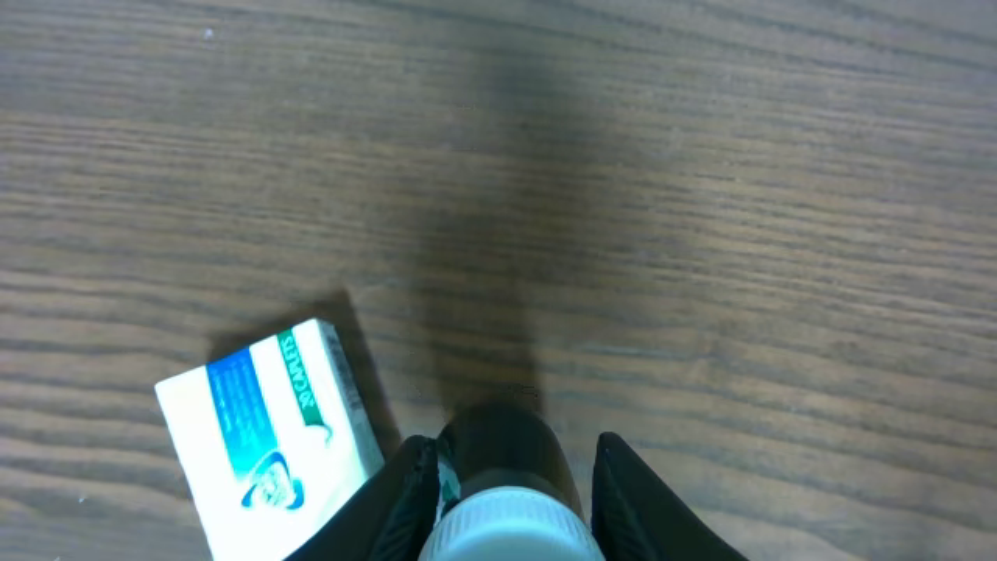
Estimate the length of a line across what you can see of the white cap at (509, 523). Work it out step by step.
Real size ≈ 2.1 cm
Edge pixels: (438, 523), (584, 523)
Size in the image = 584 - 438 = 146 px
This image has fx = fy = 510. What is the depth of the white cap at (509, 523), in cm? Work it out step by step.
Distance from the camera = focal length * real size / size in the image = 510 * 2.1 / 146 = 7.3 cm
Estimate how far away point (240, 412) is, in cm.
14.7
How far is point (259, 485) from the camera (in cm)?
14.2
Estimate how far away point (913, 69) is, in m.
0.20
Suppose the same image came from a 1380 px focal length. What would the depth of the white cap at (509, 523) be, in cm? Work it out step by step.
Distance from the camera = focal length * real size / size in the image = 1380 * 2.1 / 146 = 19.8 cm
